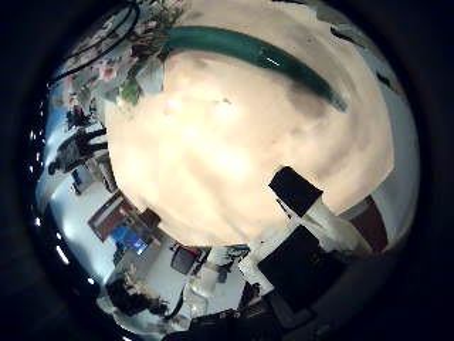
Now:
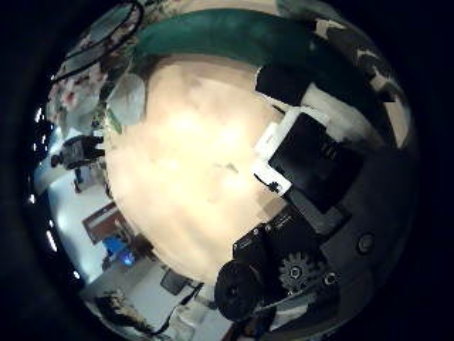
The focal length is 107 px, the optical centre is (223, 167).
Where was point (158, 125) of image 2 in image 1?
[175, 92]
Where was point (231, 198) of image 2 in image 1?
[229, 131]
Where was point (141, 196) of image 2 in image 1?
[152, 160]
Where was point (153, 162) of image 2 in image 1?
[170, 120]
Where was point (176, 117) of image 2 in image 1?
[191, 85]
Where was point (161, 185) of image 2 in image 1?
[175, 138]
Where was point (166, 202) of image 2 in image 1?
[179, 152]
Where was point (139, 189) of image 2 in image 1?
[152, 152]
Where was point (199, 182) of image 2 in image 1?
[207, 125]
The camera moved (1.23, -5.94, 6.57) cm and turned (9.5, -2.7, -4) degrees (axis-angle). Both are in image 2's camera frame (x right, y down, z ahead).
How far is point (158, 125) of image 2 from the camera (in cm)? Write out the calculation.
Match in image 1: (175, 92)
Lens distortion: too large to triangulate
Estimated depth ≈ 11.4 cm
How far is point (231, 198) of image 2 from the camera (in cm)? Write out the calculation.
Match in image 1: (229, 131)
Lens distortion: small
With the camera's turn undone = (229, 131) rotated by (-9.5, 2.7, 4) degrees = (236, 150)
Parallax in y = 150 − 198 = -48 px
Pixels from centre = 150 − 167 = -17 px
Depth = (focal length × move down − pixels from centre × move ahead) / parallax = (107 × (-5.94) − (-17) × 6.57) / (-48) = (-635.58 − (-111.69)) / (-48) = -523.89 / (-48) = 10.9 cm
